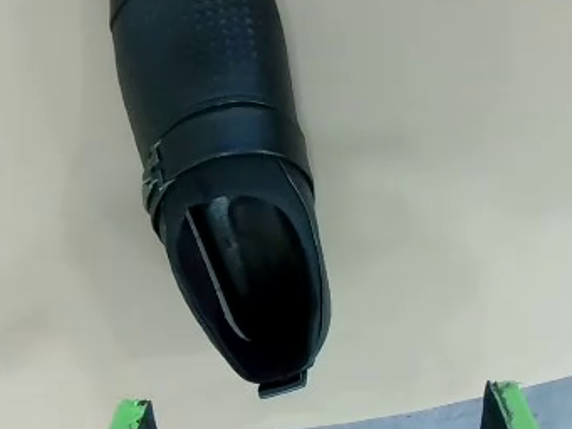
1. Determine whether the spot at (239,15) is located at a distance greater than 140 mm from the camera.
yes
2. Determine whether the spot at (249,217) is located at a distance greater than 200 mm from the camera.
yes
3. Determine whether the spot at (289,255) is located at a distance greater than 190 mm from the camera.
yes
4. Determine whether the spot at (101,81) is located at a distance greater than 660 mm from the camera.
no
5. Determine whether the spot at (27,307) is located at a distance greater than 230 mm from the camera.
yes
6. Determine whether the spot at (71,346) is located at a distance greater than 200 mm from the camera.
yes
